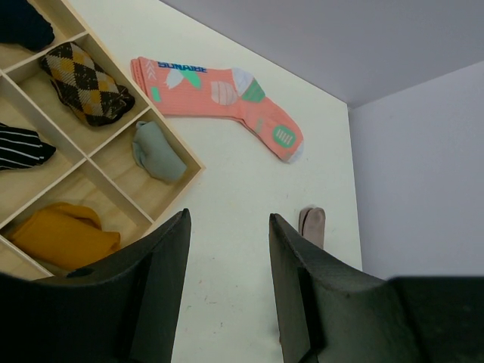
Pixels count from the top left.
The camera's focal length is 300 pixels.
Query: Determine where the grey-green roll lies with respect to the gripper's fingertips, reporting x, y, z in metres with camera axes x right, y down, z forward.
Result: -0.109, -0.058, 0.241
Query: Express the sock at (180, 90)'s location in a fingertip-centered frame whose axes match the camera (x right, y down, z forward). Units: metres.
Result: -0.089, -0.163, 0.313
